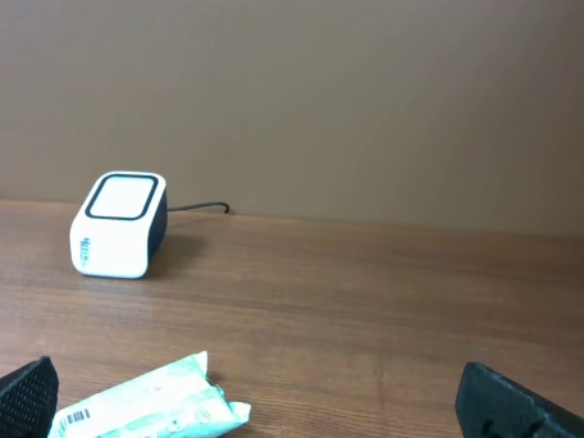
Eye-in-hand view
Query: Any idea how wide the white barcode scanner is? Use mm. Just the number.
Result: 102
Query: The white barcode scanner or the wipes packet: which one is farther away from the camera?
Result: white barcode scanner
